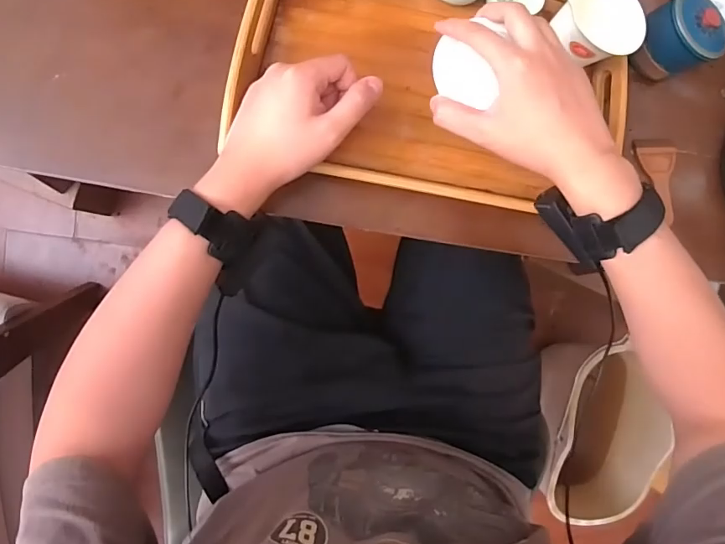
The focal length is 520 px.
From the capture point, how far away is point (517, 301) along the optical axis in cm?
61.0

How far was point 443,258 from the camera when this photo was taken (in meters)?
0.584

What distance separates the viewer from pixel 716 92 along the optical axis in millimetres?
497

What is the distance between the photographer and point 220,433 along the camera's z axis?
0.511 m

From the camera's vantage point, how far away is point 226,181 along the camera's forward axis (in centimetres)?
35.1

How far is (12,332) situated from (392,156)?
24.97 inches

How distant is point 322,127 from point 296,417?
0.290m

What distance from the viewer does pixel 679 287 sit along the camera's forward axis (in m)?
0.298

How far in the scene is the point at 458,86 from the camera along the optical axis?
354 millimetres

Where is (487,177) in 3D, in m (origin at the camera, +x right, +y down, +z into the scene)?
(0.114, -0.087, 0.460)

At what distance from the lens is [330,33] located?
0.437 m

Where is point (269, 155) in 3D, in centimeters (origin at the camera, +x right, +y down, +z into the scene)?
(-6.7, -8.0, 35.3)

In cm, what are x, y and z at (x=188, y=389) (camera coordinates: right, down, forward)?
(-21.3, 14.1, 59.0)

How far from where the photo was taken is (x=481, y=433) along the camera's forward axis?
525 mm

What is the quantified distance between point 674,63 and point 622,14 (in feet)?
0.314

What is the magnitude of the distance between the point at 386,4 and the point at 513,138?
0.700 feet
